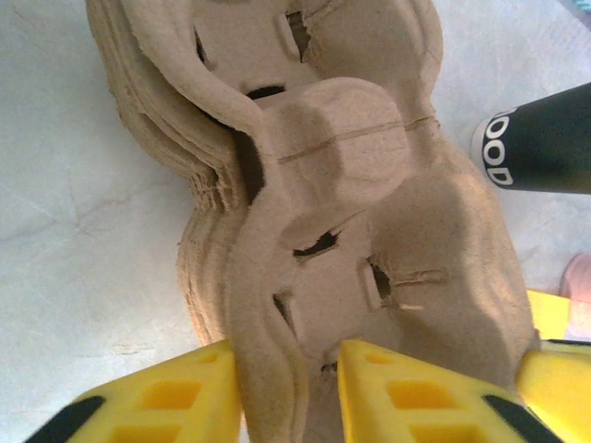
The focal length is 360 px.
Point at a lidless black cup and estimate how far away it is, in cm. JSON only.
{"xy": [532, 147], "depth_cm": 25.8}
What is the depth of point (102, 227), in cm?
18.2
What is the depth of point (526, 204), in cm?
34.7
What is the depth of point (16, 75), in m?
0.163
